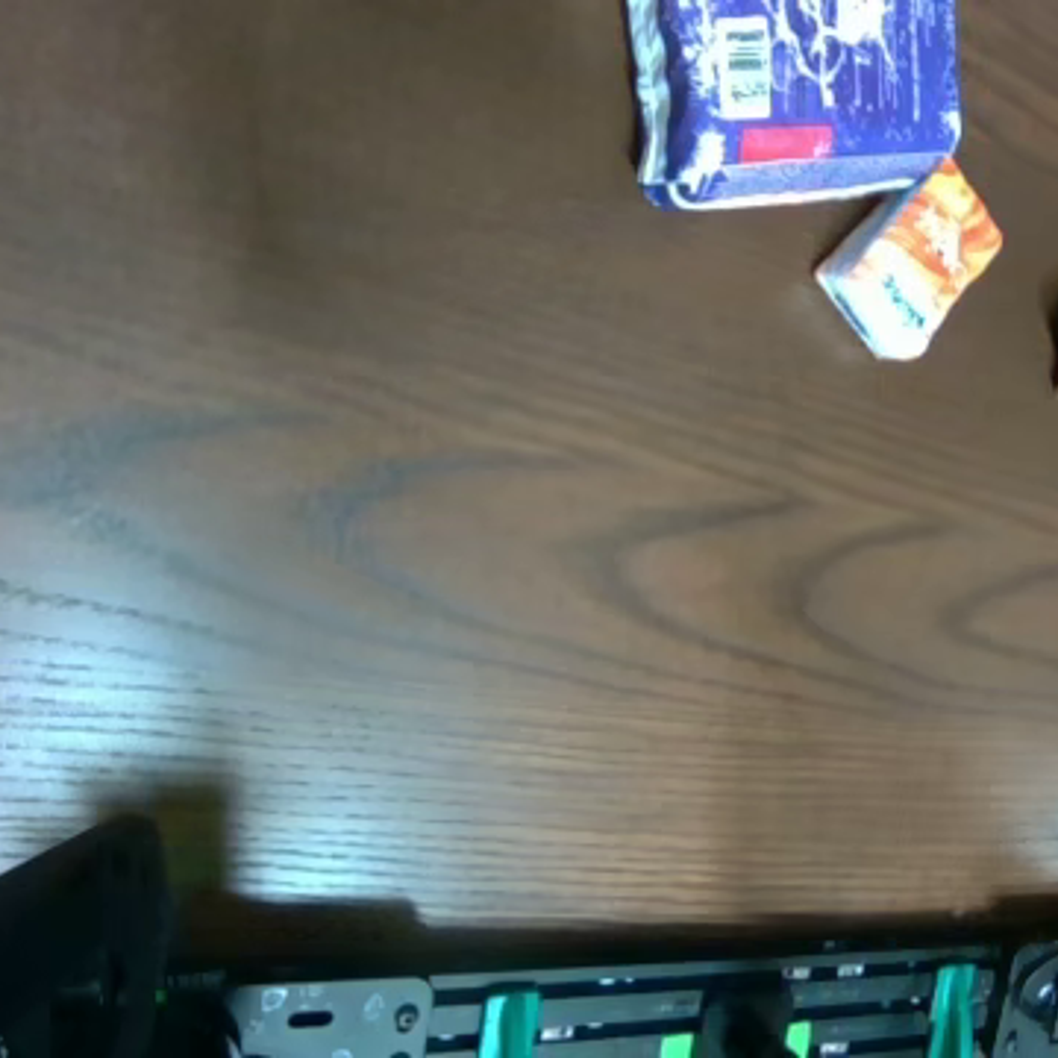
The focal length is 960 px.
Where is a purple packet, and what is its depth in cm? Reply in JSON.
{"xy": [800, 89], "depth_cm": 34.7}
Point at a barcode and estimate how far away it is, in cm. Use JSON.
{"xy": [736, 45], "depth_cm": 33.7}
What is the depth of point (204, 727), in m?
0.343
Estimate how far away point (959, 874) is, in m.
0.506
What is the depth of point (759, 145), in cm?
34.6
